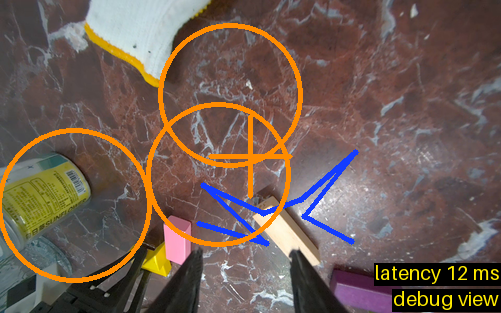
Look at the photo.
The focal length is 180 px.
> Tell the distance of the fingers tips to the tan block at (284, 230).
approximately 8.0 centimeters
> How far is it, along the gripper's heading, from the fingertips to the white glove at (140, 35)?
approximately 9.2 centimeters
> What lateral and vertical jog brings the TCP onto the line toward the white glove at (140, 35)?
8.0 centimeters left / 10.5 centimeters up
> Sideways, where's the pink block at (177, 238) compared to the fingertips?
8.3 centimeters left
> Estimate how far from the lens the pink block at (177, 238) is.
approximately 21.1 centimeters
